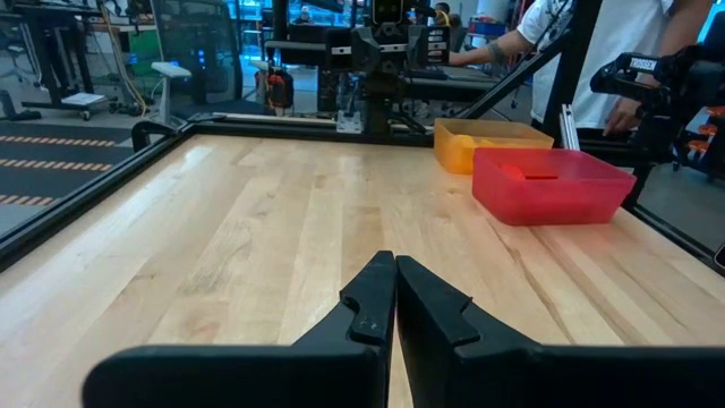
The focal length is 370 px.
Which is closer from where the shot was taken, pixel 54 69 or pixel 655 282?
pixel 655 282

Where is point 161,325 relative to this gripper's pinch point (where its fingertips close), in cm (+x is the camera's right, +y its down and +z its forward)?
(-16.8, 7.2, 17.3)

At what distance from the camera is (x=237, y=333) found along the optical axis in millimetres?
282

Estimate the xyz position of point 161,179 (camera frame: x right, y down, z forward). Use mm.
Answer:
(-294, -41, 525)

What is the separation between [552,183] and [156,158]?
587 mm

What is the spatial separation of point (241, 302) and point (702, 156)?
430.3cm

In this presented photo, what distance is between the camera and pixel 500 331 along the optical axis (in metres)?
0.061

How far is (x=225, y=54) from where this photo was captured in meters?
2.411

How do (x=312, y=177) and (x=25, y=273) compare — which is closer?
(x=25, y=273)

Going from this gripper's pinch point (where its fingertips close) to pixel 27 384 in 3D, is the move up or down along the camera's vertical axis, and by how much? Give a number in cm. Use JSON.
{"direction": "down", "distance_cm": 9.3}

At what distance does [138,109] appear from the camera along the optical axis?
407.7 centimetres

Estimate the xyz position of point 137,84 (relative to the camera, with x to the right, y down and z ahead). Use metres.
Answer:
(-2.587, -1.405, 4.126)

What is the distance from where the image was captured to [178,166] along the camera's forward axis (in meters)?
0.579

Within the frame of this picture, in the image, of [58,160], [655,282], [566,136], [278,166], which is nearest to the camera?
[655,282]

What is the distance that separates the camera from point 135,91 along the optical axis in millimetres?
3963

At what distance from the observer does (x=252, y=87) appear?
2720 mm

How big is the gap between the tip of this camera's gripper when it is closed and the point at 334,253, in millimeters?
286

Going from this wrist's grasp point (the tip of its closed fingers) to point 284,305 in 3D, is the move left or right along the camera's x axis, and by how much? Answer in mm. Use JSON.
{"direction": "left", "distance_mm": 79}

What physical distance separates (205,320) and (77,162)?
3193mm

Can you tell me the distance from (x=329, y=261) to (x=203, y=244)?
136mm

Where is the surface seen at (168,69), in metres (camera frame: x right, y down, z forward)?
(-1.010, -0.709, 1.863)

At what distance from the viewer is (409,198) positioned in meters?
0.531

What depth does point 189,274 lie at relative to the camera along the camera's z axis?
1.120 ft

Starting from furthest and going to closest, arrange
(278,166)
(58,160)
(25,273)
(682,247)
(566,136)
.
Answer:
(58,160) → (566,136) → (278,166) → (682,247) → (25,273)

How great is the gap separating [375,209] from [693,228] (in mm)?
2905

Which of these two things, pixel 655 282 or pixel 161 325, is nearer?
pixel 161 325

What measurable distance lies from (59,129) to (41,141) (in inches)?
14.61
